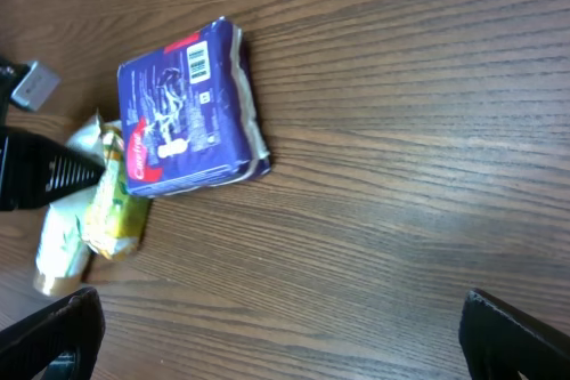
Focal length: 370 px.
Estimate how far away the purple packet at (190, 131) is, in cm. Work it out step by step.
Physical size ≈ 12.1 cm
Opposite edges: (173, 44), (201, 185)
Size in the image = √((201 - 173)² + (185 - 44)²) = 144 px
Depth = focal length × physical size / size in the image = 370 × 12.1 / 144 = 31.1 cm
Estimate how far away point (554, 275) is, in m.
0.228
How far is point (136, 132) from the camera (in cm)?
32.4
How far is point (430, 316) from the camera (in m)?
0.260
